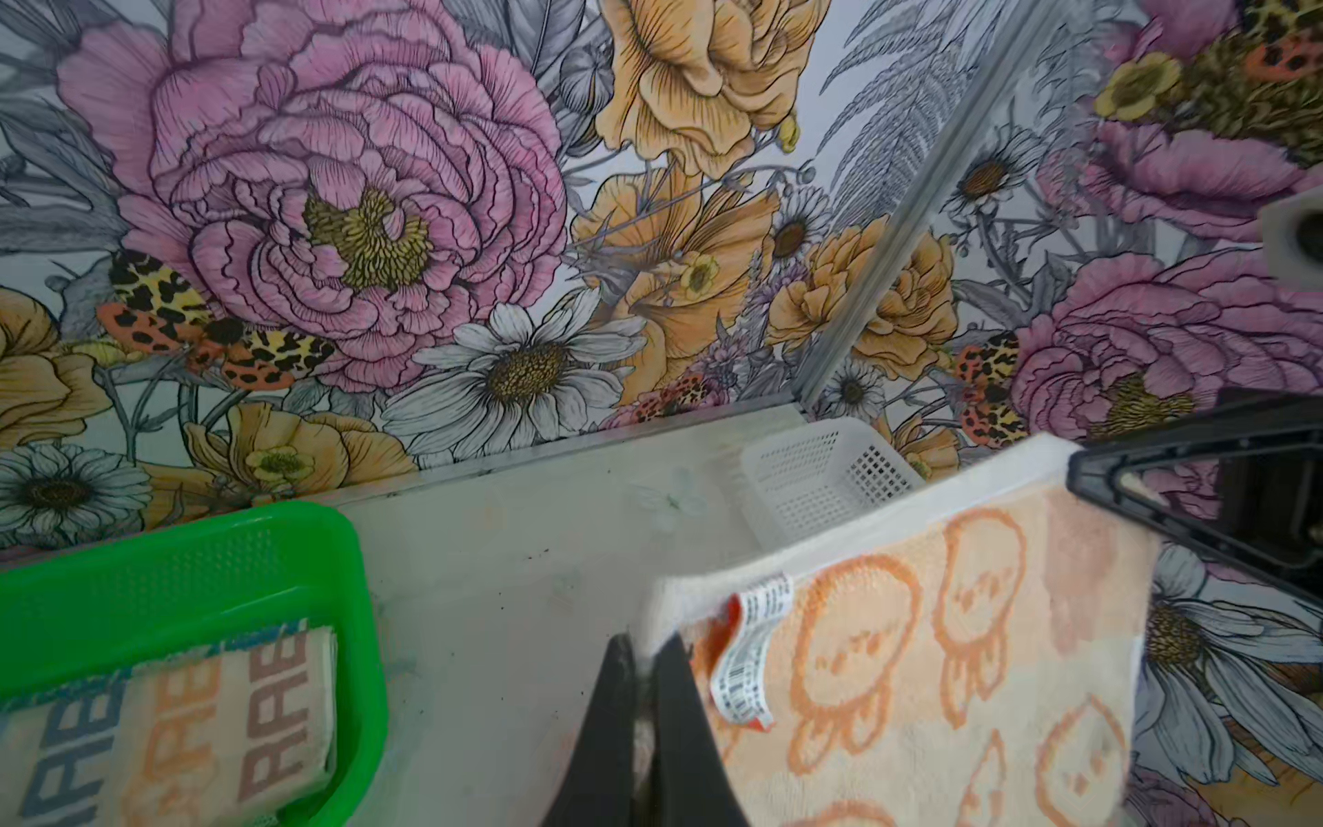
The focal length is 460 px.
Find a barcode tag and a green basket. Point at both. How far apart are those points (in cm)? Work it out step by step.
Barcode tag: pixel (760, 604), depth ~ 10.9 cm
Green basket: pixel (98, 610), depth ~ 39.1 cm
Offset in the image plane ~ 50.3 cm
Depth offset = 39.1 - 10.9 = 28.2 cm
Straight-line distance = sqrt(offset in the image plane**2 + depth offset**2) = sqrt(50.3**2 + 28.2**2) = 57.7 cm
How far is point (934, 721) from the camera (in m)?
0.160
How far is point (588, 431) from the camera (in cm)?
73.7
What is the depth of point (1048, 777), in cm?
18.8
